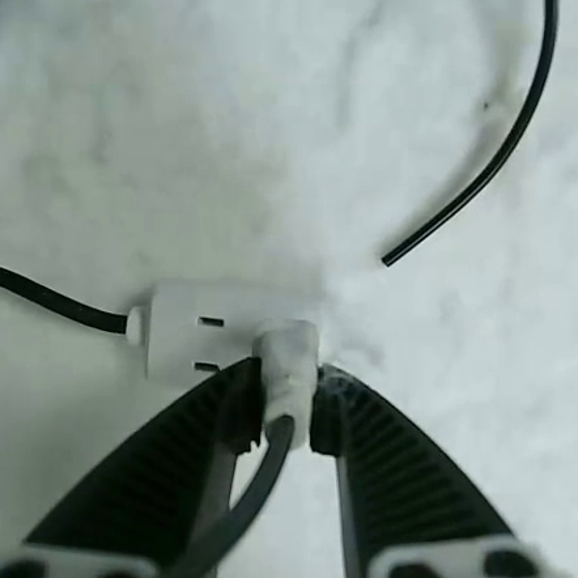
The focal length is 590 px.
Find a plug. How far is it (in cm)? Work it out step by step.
Pixel: (287, 352)
Endpoints: (263, 385), (317, 385)
Apparent size = 317 − 263 = 54 px
Physical size ≈ 1.2 cm
Distance = focal length × physical size ÷ apparent size = 590 × 1.2 ÷ 54 = 13.1 cm
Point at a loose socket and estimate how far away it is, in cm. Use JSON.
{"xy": [194, 335], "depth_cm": 16.3}
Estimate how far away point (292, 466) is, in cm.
17.2
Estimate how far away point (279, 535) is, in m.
0.174
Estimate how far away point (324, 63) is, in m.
0.160
